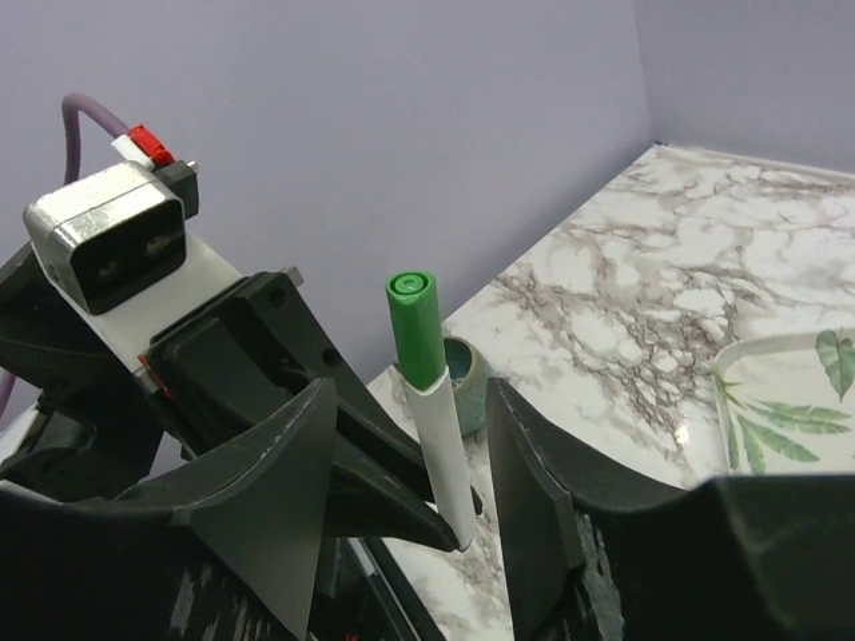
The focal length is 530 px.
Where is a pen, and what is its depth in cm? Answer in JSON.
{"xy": [410, 290], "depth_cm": 12.4}
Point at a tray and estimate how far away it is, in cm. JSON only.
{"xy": [784, 390], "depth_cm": 49.9}
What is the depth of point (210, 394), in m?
0.18
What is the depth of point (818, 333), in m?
0.51
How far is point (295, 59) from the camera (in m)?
0.55
